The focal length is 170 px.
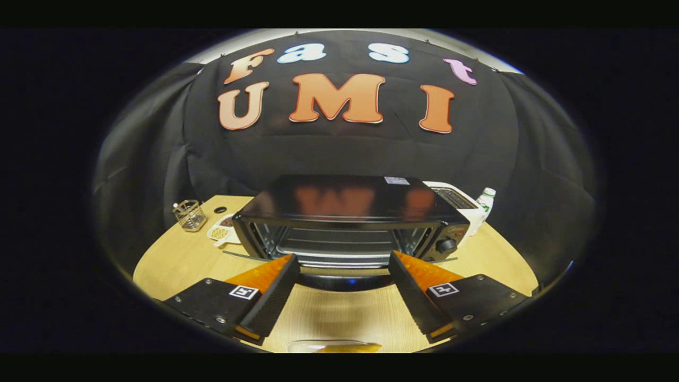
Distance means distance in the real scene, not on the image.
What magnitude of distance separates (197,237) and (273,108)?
70.1 centimetres

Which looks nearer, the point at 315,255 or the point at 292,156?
the point at 315,255

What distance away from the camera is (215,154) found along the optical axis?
797 mm

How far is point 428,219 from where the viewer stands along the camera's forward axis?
25.0 centimetres

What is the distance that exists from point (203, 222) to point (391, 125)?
896 mm

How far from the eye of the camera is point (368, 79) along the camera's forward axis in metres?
0.578

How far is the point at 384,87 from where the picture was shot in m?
0.595

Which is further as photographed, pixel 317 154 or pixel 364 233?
pixel 317 154

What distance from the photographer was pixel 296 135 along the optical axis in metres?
0.733

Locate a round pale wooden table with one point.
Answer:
(175, 260)

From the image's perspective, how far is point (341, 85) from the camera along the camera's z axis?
23.83 inches

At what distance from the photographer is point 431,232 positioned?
25.3 centimetres

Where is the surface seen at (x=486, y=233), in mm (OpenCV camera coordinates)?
(570, 161, 505)

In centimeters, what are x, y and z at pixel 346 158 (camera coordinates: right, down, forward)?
(1.5, -20.7, 78.2)

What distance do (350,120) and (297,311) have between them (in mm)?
779

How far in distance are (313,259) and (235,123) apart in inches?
33.97

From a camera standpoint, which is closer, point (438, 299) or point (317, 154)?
point (438, 299)

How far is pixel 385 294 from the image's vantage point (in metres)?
0.311
